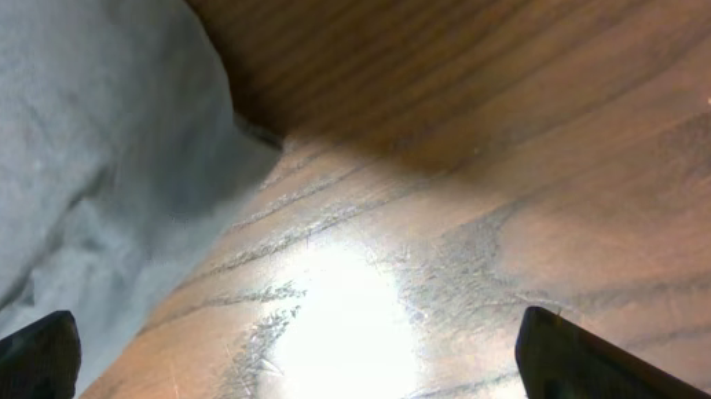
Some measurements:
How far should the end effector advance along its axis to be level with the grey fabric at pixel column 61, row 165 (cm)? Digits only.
7.2
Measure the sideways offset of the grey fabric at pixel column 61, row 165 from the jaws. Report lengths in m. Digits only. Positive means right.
-0.082
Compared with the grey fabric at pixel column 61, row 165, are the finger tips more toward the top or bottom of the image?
bottom
